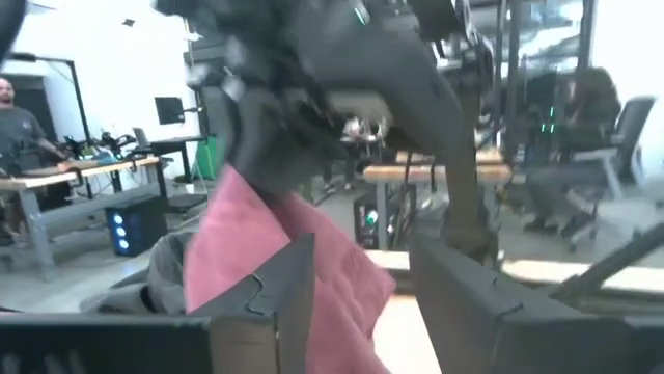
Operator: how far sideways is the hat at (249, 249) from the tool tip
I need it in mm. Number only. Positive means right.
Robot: -46
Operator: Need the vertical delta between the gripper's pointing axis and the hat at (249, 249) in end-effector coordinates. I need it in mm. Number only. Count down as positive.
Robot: +18
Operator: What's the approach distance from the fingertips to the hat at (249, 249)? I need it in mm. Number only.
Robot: 30
